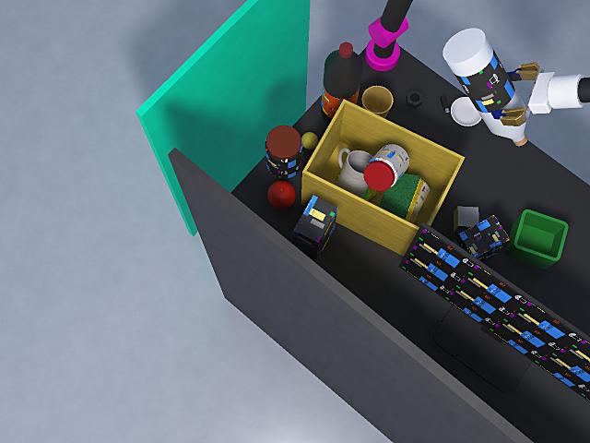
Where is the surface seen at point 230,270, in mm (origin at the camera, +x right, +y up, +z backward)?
(-176, -134, -2088)

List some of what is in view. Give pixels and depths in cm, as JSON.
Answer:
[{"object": "bottle", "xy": [340, 79], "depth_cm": 172.8}, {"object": "box", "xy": [314, 227], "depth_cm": 169.9}]

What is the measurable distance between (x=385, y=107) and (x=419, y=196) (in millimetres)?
255

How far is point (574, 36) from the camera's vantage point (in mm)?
3034

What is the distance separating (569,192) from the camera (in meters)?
1.906

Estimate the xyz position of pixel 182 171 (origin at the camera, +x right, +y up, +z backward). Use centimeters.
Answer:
(-21.7, 9.7, -148.0)

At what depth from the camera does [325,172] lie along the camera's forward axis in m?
1.915

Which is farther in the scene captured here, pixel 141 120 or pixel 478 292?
pixel 141 120

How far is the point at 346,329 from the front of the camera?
1.568m

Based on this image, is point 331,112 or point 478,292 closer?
point 478,292

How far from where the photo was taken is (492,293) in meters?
1.516

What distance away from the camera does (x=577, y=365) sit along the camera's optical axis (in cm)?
153.6

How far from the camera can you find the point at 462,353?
5.824 ft

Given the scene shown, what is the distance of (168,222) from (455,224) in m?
1.269

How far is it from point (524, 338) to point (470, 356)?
0.623 ft

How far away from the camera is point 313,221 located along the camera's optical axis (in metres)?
1.704

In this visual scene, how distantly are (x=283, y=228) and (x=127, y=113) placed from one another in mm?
1285
